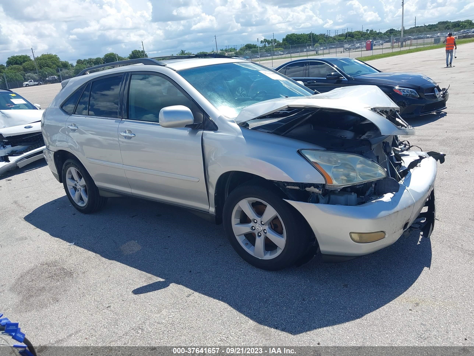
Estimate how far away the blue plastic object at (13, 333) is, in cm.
234.8
